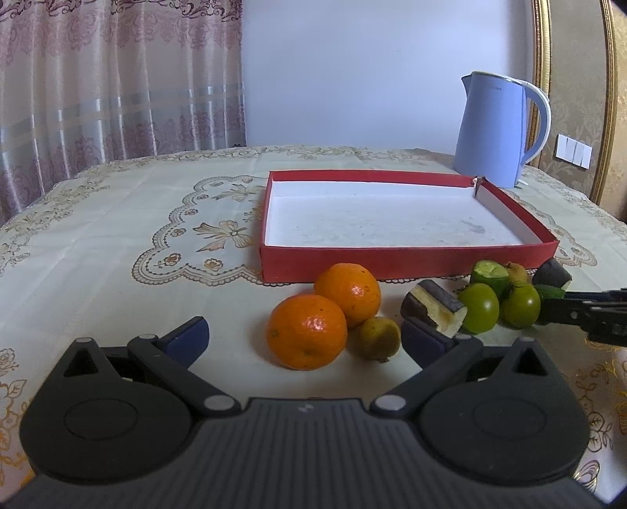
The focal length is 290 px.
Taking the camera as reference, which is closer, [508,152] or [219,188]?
[219,188]

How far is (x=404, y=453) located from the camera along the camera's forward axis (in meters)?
0.044

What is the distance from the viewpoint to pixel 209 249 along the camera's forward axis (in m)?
0.267

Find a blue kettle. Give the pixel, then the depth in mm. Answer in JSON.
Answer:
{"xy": [498, 129], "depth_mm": 440}

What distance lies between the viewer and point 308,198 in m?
0.366

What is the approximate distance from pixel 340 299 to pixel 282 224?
0.157 m

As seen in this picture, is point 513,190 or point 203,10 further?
point 203,10

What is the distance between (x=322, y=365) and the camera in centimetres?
15.1

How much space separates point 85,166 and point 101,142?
0.090m

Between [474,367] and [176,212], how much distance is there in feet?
1.151

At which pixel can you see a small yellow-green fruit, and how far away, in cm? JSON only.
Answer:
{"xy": [378, 339], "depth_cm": 15.8}

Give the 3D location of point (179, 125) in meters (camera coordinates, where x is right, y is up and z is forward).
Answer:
(-0.471, 0.458, 0.948)

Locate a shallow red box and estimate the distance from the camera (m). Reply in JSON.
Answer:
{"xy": [408, 260], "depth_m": 0.219}

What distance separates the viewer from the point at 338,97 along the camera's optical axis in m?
1.089

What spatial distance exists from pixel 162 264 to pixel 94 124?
73.8 cm

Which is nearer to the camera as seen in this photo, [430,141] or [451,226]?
[451,226]

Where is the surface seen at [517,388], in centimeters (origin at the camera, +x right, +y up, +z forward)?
(5.3, -3.5, 5.3)

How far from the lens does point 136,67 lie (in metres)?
0.698

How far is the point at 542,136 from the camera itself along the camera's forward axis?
0.405 meters

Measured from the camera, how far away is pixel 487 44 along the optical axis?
73.1 cm
